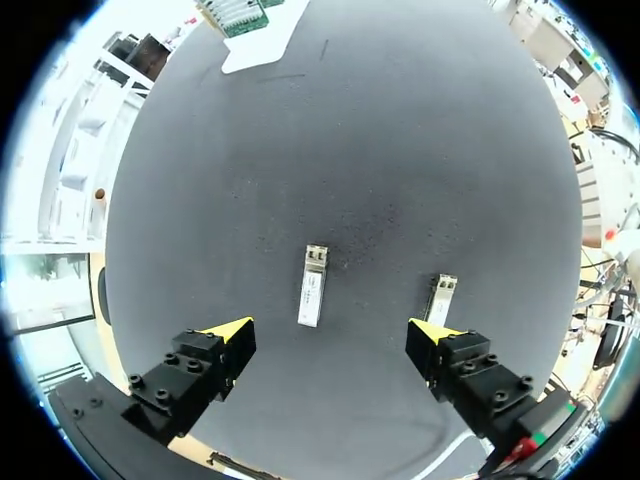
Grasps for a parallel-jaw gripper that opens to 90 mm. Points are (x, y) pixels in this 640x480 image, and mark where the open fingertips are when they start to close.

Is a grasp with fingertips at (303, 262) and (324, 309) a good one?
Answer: No

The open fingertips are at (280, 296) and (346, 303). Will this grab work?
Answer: Yes

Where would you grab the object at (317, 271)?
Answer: [[289, 281], [340, 290]]

